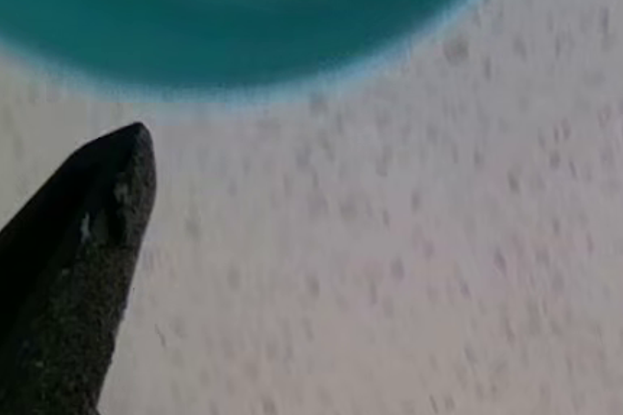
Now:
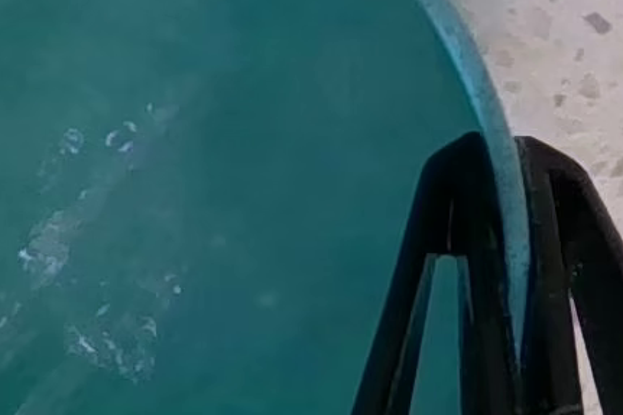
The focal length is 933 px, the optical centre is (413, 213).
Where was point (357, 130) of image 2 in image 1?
out of view
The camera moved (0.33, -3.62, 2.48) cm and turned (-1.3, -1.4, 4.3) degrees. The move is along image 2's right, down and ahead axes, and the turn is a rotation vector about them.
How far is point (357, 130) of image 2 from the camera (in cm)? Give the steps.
In image 1: out of view, so can't triangulate
Estimated depth ≈ 14.4 cm
